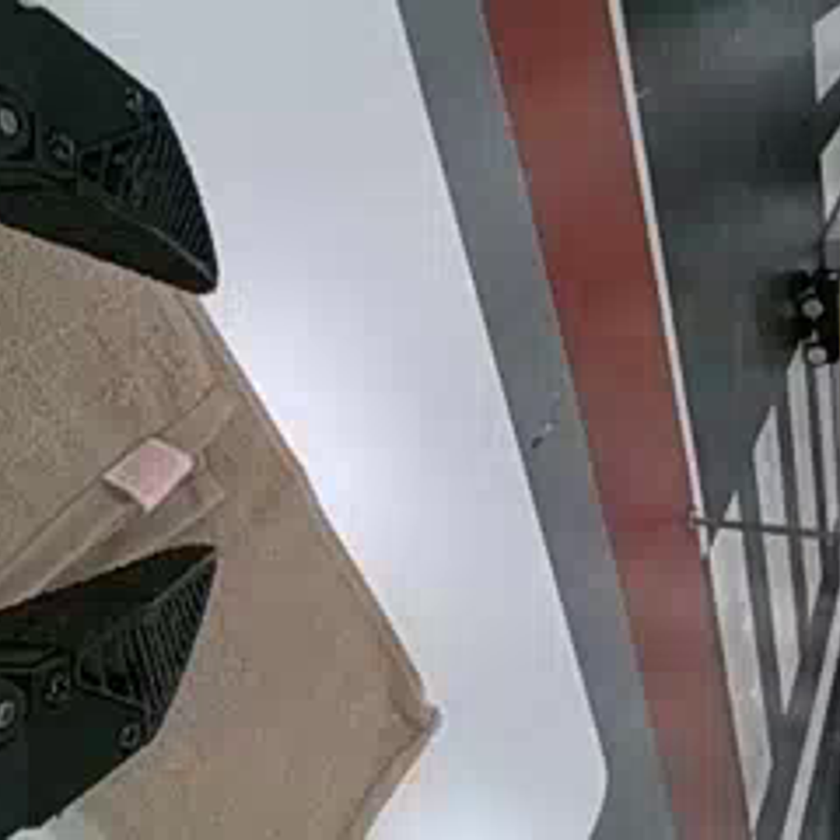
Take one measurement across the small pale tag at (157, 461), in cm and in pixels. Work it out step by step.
True size: about 2.7 cm
Endpoints: (127, 492), (174, 445)
Size in the image = sqrt((174 - 127)^2 + (492 - 445)^2) = 66 px
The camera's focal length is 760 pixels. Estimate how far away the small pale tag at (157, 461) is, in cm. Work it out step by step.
Distance = focal length * true size / size in the image = 760 * 2.7 / 66 = 31.1 cm
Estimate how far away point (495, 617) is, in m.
0.57
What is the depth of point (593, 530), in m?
2.71
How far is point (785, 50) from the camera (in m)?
4.83
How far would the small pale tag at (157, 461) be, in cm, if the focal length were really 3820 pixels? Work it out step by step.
Distance = focal length * true size / size in the image = 3820 * 2.7 / 66 = 156.3 cm
